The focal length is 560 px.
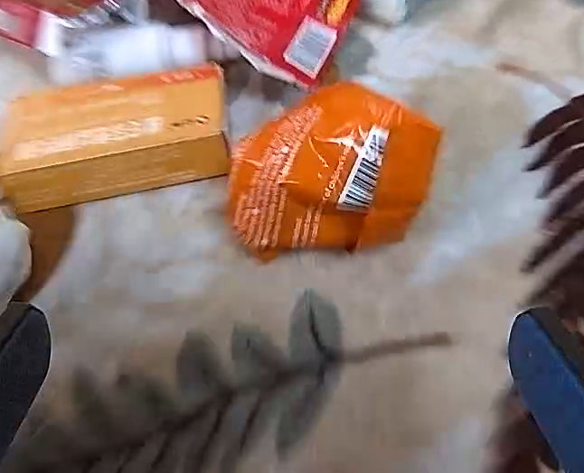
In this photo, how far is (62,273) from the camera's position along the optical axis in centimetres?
21.0

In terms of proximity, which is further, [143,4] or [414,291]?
[143,4]

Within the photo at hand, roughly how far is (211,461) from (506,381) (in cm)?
9.9

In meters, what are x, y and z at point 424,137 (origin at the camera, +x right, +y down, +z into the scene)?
(0.040, -0.029, 0.163)

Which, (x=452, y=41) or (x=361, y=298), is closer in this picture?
(x=361, y=298)

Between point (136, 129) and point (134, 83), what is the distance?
0.091 feet

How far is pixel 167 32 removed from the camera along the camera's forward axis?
0.252 m

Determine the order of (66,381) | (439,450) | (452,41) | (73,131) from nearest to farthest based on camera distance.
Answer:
(439,450) → (66,381) → (73,131) → (452,41)

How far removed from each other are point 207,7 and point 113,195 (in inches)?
3.84

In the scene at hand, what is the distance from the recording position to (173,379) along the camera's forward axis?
18.5cm

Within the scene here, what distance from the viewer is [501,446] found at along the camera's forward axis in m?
0.163

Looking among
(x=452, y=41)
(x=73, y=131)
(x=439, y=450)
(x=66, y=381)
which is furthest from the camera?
(x=452, y=41)

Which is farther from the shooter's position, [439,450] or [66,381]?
[66,381]

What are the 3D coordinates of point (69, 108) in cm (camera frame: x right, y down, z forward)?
(-9.8, -5.4, 22.6)

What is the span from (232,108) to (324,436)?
15.0 cm

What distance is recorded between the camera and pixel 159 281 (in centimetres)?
20.5

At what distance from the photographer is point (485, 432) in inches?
6.53

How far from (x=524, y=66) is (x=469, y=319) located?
0.431ft

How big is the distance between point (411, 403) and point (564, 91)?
0.515ft

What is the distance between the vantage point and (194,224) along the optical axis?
21.7cm

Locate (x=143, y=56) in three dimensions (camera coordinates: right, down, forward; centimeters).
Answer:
(-7.3, -8.6, 25.3)

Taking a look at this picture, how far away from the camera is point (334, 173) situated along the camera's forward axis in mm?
167

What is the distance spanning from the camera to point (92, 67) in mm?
253
